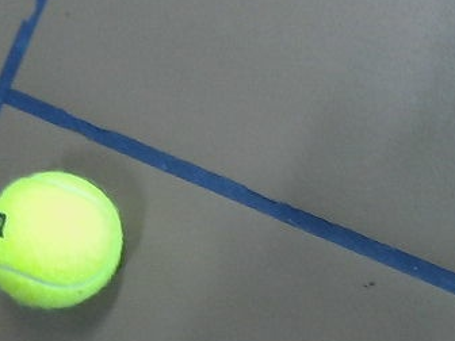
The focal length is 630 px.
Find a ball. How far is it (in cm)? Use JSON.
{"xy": [53, 236], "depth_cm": 29.2}
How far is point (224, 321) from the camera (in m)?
0.338
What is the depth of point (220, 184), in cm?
34.3
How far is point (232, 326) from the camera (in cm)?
33.7
